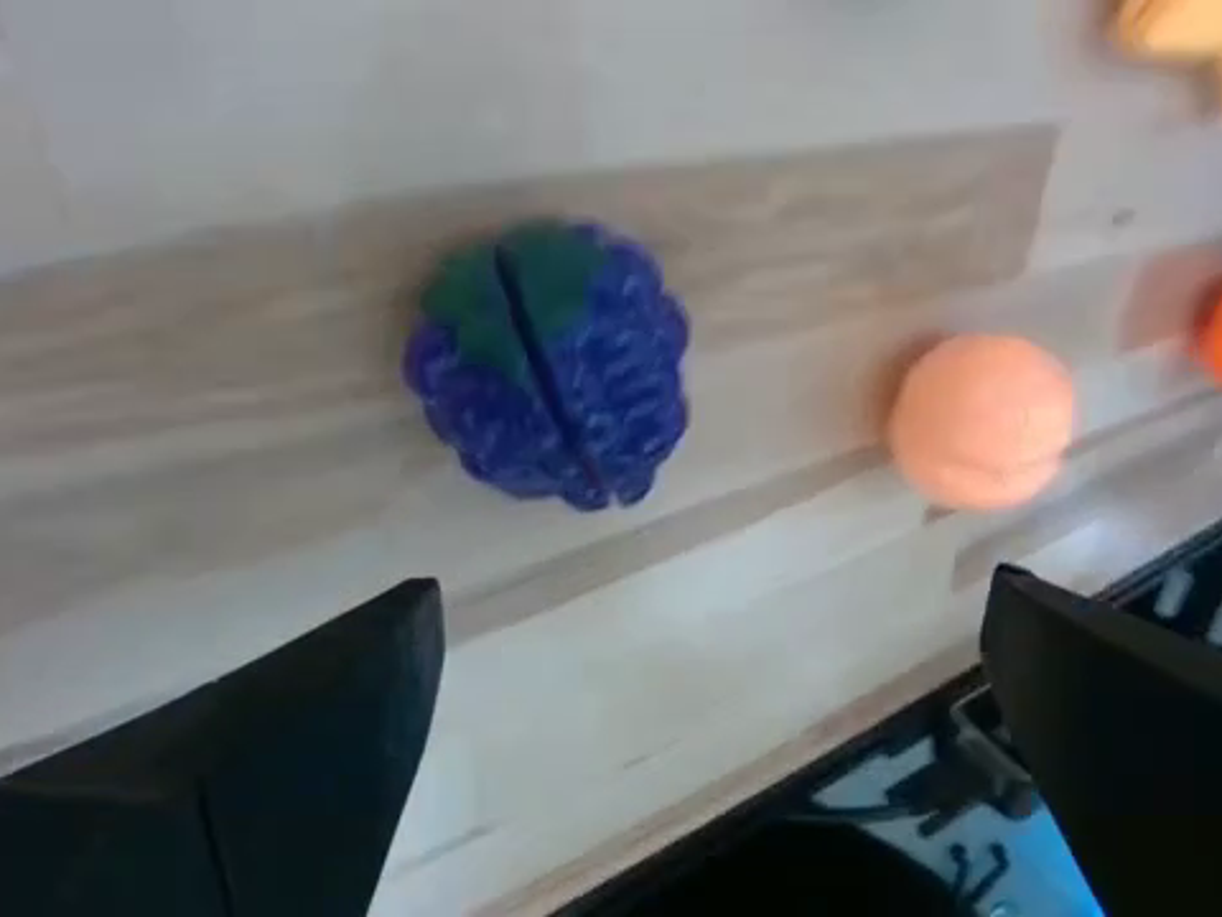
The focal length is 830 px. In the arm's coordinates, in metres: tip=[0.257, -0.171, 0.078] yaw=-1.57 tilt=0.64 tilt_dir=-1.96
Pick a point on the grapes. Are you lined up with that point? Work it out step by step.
Grapes: at (551, 365)
Where the gripper would land if lowered straight down: (551, 470)
Gap right in the image ≈ 0.002 m
Gap up in the image ≈ 0.019 m
Image right, in the arm's axes = (cos(yaw), sin(yaw)) = (cos(-1.57), sin(-1.57)) = (0.001, -1.000)
Image up, in the arm's axes = (-sin(yaw), cos(yaw)) = (1.000, 0.001)
Move = gap right × image right + gap up × image up = 0.002 × (0.001, -1.000) + 0.019 × (1.000, 0.001) = (0.019, -0.002) m
Target = tip + move = (0.257, -0.171) + (0.019, -0.002) = (0.276, -0.173) m
Distance to move = √(0.019² + (-0.002)²) = 0.019 m
Lined up (within 0.02 m)? 0.019 < 0.02, so yes
